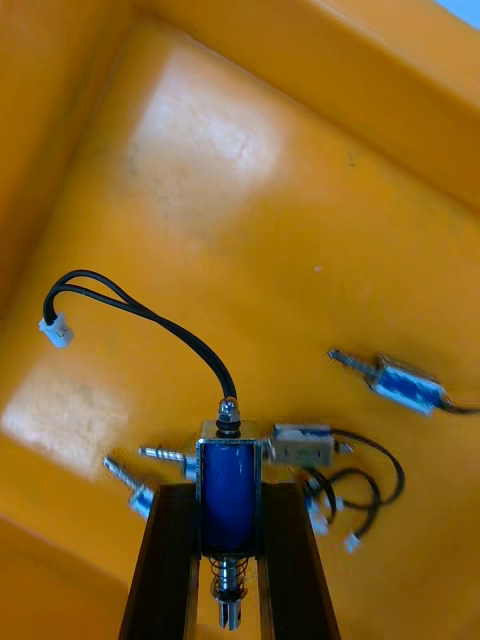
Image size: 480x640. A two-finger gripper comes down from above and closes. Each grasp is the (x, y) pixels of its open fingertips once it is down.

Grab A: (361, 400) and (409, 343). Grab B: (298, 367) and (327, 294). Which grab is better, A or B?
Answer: A

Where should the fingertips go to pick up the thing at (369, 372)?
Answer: [[376, 411], [410, 342]]

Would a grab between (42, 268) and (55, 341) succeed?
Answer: No

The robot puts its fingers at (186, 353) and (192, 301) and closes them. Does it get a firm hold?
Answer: Yes

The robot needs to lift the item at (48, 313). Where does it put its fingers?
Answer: [[123, 263], [133, 341]]

